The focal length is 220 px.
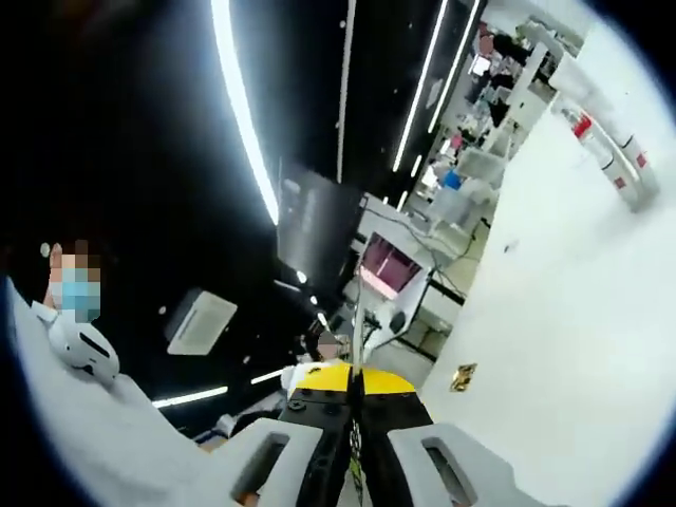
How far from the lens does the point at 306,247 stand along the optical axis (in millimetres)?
957

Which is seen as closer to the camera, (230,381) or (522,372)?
(522,372)

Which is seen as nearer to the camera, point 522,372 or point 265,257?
point 522,372

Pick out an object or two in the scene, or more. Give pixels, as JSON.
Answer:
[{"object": "sachet", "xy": [357, 317]}, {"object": "table", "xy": [570, 317]}]

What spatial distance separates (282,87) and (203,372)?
4.136 m

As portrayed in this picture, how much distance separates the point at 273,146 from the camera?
2.144 metres

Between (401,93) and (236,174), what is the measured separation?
3.594 metres

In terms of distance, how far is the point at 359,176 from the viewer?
4.464m

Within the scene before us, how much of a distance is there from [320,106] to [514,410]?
3.063 meters

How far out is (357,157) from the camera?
3.872 m

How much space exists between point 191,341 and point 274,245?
1794 mm

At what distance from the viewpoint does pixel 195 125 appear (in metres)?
1.180

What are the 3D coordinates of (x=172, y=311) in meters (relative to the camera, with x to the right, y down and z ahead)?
(-1.982, 0.508, 1.828)

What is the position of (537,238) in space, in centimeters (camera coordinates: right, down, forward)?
(40.1, -5.8, 36.1)

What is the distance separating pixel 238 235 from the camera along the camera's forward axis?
7.891ft

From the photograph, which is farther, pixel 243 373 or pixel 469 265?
pixel 243 373

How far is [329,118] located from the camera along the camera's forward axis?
2.539 m

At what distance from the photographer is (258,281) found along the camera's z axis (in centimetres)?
322.5
